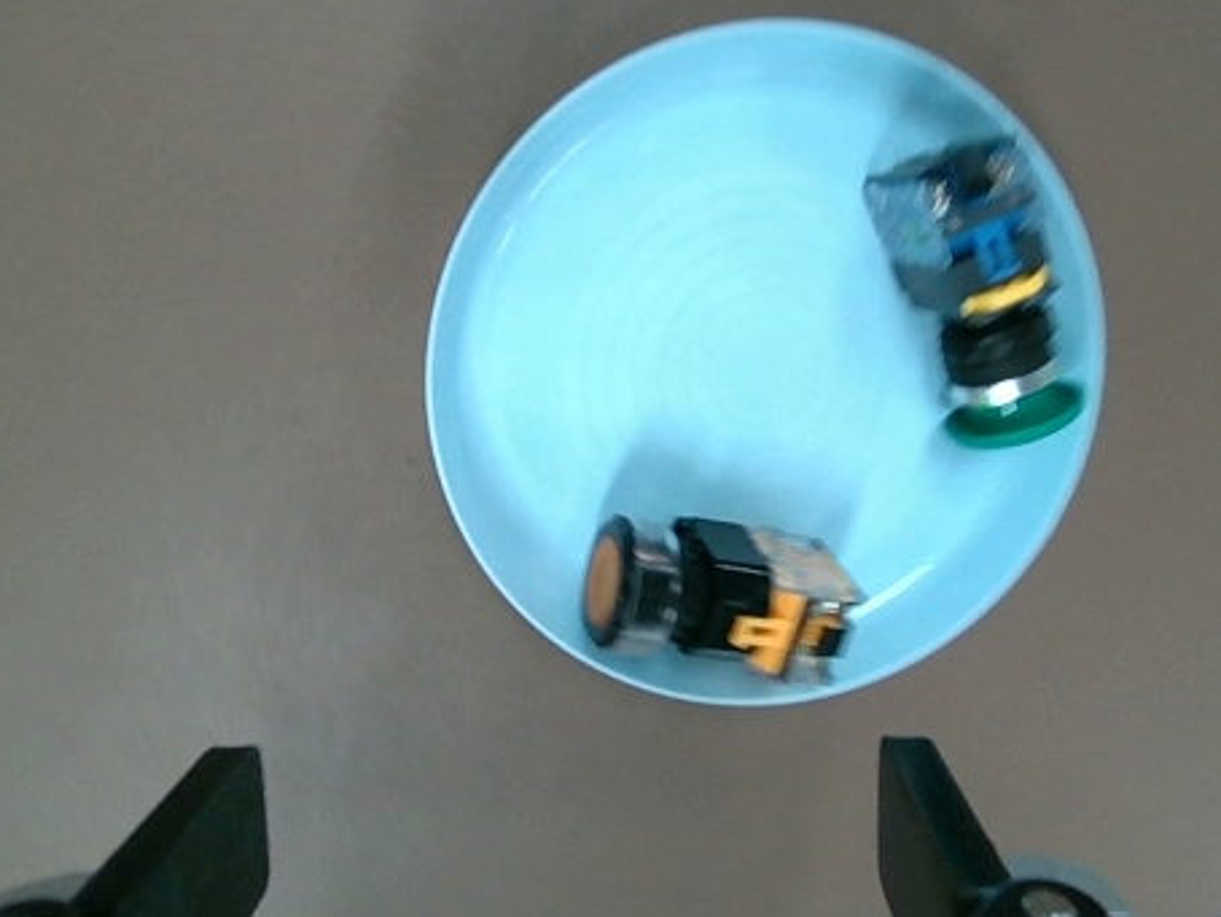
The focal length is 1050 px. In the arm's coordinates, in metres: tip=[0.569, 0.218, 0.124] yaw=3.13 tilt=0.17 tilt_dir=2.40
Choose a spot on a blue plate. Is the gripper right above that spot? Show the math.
Blue plate: at (673, 326)
Spot straight below the gripper: (545, 504)
Error right in the picture ≈ 0.037 m
Error up in the picture ≈ 0.047 m
Picture right, in the arm's axes = (cos(yaw), sin(yaw)) = (cos(3.13), sin(3.13)) = (-1.000, 0.012)
Picture up, in the arm's axes = (-sin(yaw), cos(yaw)) = (-0.012, -1.000)
Move = error right * picture right + error up * picture up = 0.037 * (-1.000, 0.012) + 0.047 * (-0.012, -1.000) = (-0.038, -0.047) m
New position = tip + move = (0.569, 0.218) + (-0.038, -0.047) = (0.531, 0.171) m
Length of the move = sqrt((-0.038)^2 + (-0.047)^2) = 0.060 m
Lined up (within 0.02 m)? 0.060 >= 0.02, so no
